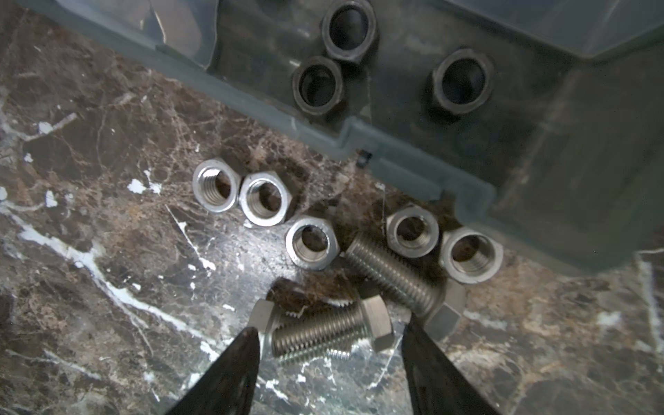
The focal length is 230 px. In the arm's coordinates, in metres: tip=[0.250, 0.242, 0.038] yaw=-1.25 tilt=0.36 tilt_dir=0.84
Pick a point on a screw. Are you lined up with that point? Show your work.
Screw: at (315, 332)
Going straight down, the gripper lands at: (331, 330)
Error right in the image ≈ -0.008 m
Error up in the image ≈ -0.001 m
Image right, in the arm's axes = (cos(yaw), sin(yaw)) = (cos(-1.25), sin(-1.25)) = (0.315, -0.949)
Image up, in the arm's axes = (-sin(yaw), cos(yaw)) = (0.949, 0.315)
Move = error right × image right + error up × image up = -0.008 × (0.315, -0.949) + (-0.001) × (0.949, 0.315) = (-0.003, 0.007) m
New position = tip + move = (0.250, 0.242) + (-0.003, 0.007) = (0.247, 0.249) m
Distance to move = √((-0.003)² + 0.007²) = 0.008 m
Lined up (within 0.02 m)? 0.008 < 0.02, so yes
